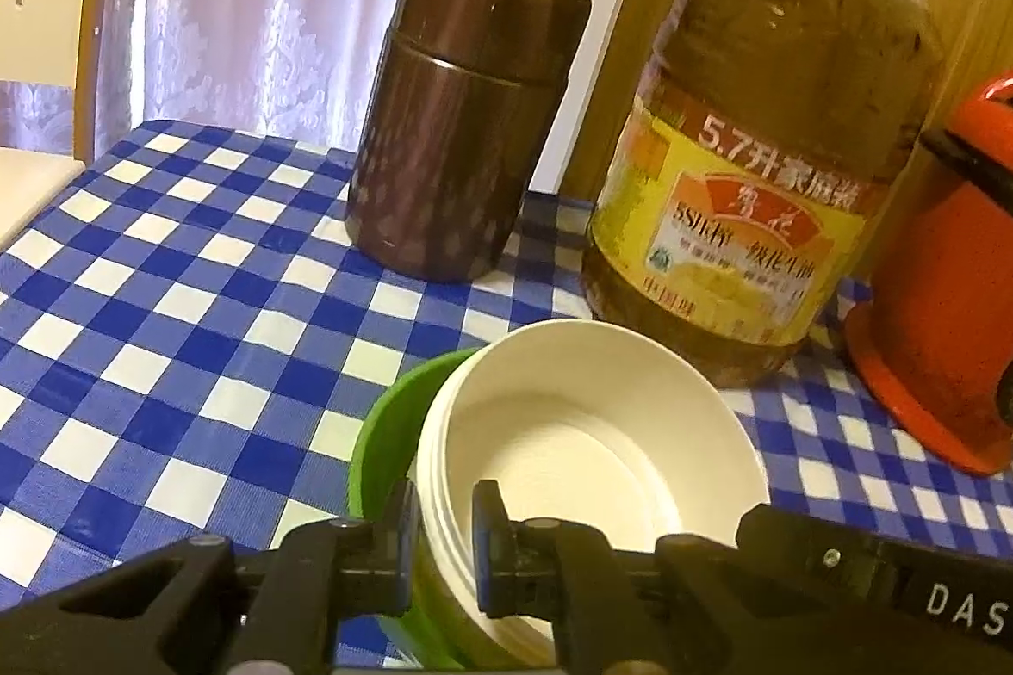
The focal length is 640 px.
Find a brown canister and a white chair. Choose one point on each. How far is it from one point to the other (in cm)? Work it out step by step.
Brown canister: at (466, 112), depth ≈ 34.3 cm
White chair: at (23, 37), depth ≈ 92.2 cm
Offset in the image plane ≈ 92.9 cm
Depth offset = 92.2 − 34.3 = 57.9 cm
Total distance = √(offset in the image plane² + depth offset²) = √(92.9² + 57.9²) = 109.5 cm
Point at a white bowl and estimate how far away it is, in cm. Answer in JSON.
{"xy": [595, 448], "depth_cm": 22.1}
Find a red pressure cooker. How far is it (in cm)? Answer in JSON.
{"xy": [1000, 293], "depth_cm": 30.6}
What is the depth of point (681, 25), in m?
0.297
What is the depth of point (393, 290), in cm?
38.5
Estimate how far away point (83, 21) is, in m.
0.910
